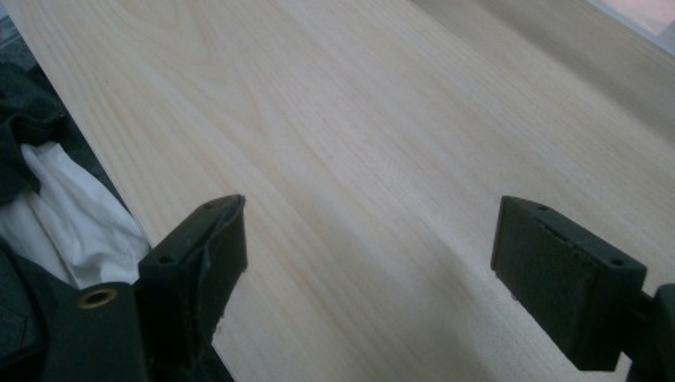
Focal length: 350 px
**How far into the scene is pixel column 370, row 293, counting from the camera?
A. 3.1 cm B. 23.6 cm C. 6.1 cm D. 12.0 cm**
D. 12.0 cm

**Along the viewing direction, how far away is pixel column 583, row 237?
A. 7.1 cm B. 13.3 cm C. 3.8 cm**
A. 7.1 cm

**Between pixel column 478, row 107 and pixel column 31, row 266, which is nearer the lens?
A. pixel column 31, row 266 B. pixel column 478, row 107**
B. pixel column 478, row 107

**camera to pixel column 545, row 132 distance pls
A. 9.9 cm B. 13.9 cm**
B. 13.9 cm

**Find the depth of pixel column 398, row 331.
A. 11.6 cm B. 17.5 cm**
A. 11.6 cm

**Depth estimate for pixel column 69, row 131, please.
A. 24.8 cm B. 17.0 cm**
A. 24.8 cm

